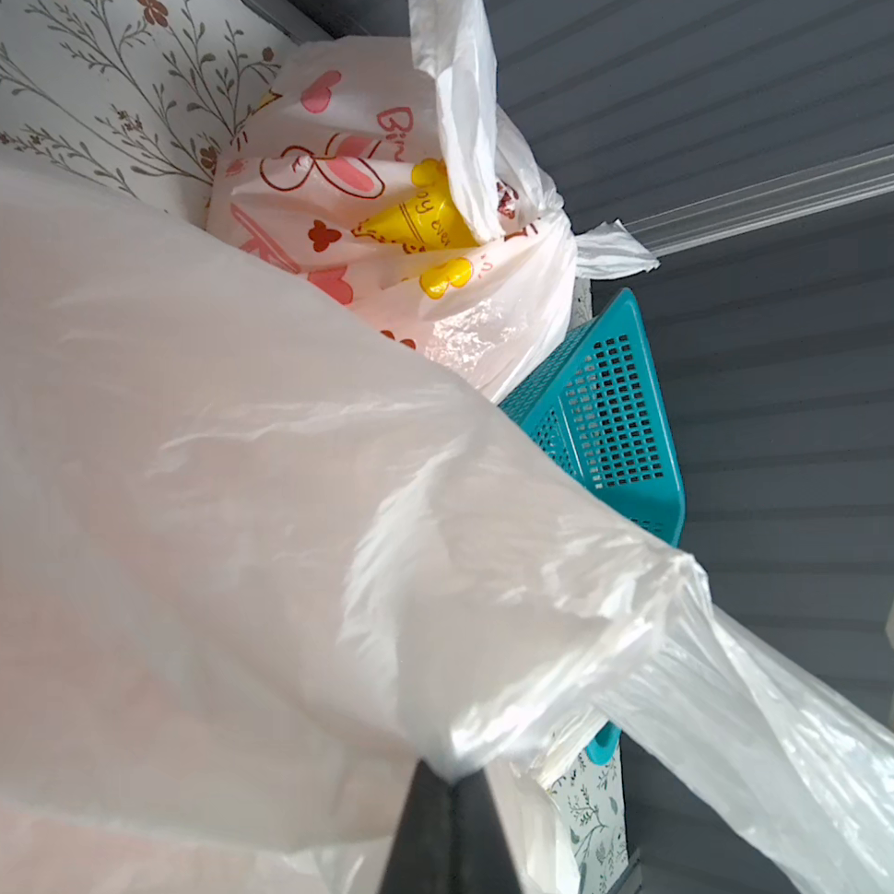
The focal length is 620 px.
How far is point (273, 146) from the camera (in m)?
0.34
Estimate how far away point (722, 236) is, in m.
0.77
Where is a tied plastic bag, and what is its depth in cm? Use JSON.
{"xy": [386, 190], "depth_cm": 32.4}
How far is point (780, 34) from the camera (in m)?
0.50
